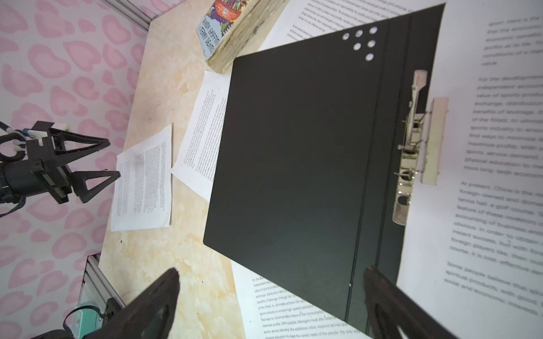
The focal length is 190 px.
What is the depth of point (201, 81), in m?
0.391
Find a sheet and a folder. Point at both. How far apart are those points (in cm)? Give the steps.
Sheet: pixel (142, 195), depth ≈ 46.3 cm
Folder: pixel (327, 119), depth ≈ 23.2 cm
Offset in the image plane ≈ 39.8 cm
Depth offset = 46.3 - 23.2 = 23.1 cm
Total distance = sqrt(offset in the image plane^2 + depth offset^2) = sqrt(39.8^2 + 23.1^2) = 46.0 cm
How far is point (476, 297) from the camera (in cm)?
14.7
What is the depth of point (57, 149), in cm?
30.5
